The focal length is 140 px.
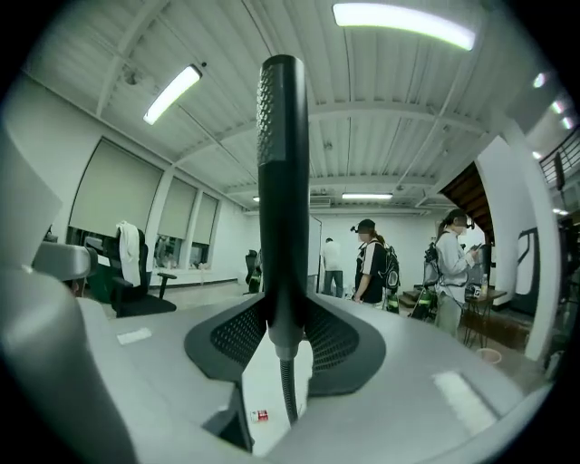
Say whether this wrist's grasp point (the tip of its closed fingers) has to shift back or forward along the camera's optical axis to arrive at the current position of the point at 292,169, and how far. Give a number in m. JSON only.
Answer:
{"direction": "back", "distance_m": 0.036}

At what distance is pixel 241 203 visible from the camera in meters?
4.40

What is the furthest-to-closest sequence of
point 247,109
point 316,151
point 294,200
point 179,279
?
point 179,279, point 316,151, point 247,109, point 294,200

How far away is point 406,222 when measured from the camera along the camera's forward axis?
3225 mm

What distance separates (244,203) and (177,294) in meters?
3.25

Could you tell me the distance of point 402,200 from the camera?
10.273ft

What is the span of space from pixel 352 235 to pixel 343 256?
67.1cm

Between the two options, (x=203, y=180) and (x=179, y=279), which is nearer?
(x=179, y=279)

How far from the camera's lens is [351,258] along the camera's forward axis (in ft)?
11.81

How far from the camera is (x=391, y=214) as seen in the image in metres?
3.42

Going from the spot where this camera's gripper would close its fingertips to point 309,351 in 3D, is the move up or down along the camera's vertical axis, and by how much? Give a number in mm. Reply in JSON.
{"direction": "down", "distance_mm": 604}

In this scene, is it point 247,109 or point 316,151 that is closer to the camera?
point 247,109

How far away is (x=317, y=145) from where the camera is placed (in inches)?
79.83

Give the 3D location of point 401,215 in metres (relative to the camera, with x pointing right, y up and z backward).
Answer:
(3.261, 0.377, -3.304)

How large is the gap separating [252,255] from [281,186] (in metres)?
3.23

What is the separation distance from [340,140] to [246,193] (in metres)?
2.67

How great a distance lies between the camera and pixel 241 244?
182.72 inches

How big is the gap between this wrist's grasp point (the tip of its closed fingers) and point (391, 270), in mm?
1503

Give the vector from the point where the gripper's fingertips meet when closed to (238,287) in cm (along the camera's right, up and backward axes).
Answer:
(-137.3, -158.6, -338.2)

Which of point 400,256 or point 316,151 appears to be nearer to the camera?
point 316,151

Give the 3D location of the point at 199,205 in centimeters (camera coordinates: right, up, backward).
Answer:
(-242.2, 62.7, -333.3)

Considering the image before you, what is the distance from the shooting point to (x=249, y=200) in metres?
4.36

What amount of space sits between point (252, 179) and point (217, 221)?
163.4 centimetres

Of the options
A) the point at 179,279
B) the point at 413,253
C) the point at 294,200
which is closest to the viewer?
the point at 294,200

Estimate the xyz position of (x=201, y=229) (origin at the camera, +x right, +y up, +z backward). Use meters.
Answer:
(-2.402, -0.040, -3.415)

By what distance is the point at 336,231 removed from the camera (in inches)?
152.18

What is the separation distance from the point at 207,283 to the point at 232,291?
85.5 cm
